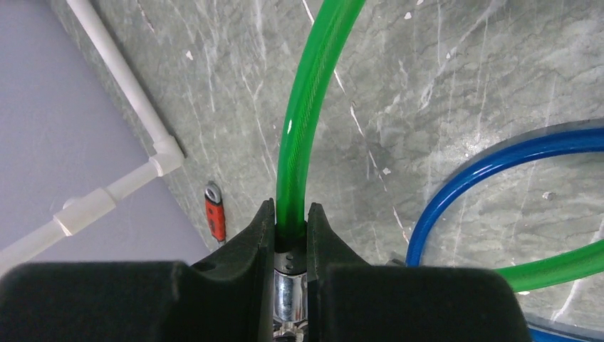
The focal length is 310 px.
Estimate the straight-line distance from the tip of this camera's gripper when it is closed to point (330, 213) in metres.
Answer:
0.199

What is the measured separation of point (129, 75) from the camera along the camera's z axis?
0.446 m

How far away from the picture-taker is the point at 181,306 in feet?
0.124

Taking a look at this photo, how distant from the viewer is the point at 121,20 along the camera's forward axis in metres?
0.408

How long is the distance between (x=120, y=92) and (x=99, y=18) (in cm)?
13.8

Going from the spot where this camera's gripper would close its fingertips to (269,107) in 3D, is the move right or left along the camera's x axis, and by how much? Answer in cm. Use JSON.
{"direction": "left", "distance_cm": 3.3}

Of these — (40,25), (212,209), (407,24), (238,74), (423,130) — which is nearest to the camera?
(407,24)

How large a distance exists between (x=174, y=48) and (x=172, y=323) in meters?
0.394

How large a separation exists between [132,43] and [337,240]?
0.455 meters

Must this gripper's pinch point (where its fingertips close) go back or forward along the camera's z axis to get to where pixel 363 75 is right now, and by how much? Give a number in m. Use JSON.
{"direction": "forward", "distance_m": 0.083}

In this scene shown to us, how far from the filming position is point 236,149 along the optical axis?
1.297 feet

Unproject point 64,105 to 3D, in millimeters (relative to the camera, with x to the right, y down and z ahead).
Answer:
(-438, -115, 551)

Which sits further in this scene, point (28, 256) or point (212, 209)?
point (212, 209)

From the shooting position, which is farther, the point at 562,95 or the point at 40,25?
the point at 40,25

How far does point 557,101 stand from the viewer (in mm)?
168

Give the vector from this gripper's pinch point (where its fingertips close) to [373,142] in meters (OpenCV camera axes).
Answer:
(0.061, -0.042, 0.109)

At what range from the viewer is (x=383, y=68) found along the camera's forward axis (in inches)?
8.65

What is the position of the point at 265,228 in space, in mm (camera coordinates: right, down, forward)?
(-14, 20, 105)

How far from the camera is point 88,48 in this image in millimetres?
524

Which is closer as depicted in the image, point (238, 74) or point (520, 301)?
point (520, 301)

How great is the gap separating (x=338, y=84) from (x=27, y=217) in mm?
567

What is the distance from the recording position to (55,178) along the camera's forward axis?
0.531 m

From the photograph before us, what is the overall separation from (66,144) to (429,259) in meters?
0.617

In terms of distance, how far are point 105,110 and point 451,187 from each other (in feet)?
2.064

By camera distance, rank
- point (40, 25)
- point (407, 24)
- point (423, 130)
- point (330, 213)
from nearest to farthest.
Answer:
point (407, 24) → point (423, 130) → point (330, 213) → point (40, 25)

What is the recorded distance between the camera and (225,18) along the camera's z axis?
289 mm

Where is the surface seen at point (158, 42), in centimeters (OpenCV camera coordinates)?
(-18.5, -15.8, 38.0)
